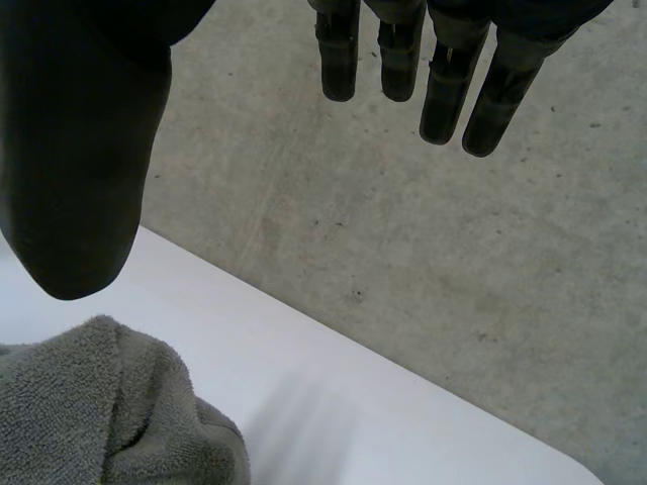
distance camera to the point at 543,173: 55.9 centimetres
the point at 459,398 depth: 63.1 centimetres
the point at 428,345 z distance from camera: 63.9 centimetres
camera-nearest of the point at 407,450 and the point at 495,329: the point at 407,450
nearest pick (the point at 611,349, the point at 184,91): the point at 611,349
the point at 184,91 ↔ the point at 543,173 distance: 58.9 centimetres
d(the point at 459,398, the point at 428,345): 9.7 centimetres
